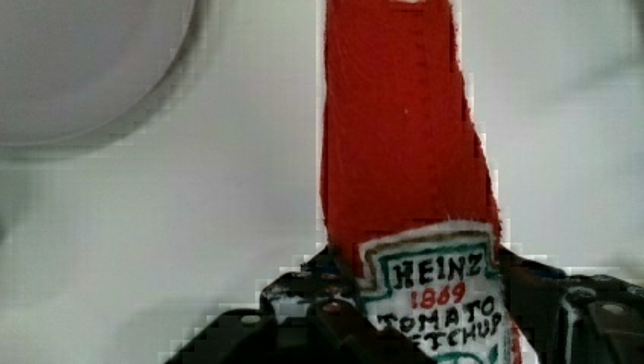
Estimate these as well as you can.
Input: Check the photo: how much farther is the label near 433,299 than the surface at 348,304? Round it.
Output: 2 cm.
Input: How far back from the lens is the surface at 542,346?
A: 13 cm B: 25 cm
Output: A
Input: Quick one: depth of the surface at 465,193?
A: 14 cm B: 24 cm
Output: A
Input: How far does the camera sit from the surface at 356,67?
A: 27 cm B: 52 cm C: 14 cm
Output: C
